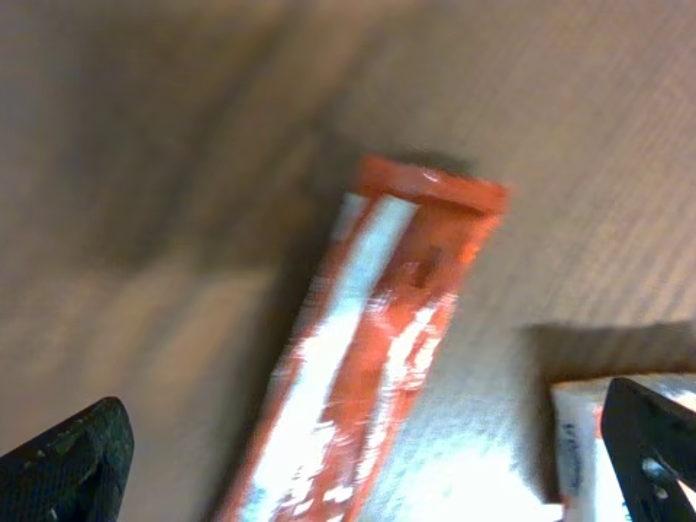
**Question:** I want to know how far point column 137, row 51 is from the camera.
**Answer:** Around 0.168 m

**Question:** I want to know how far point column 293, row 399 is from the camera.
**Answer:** Around 0.149 m

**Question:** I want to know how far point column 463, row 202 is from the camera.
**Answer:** Around 0.150 m

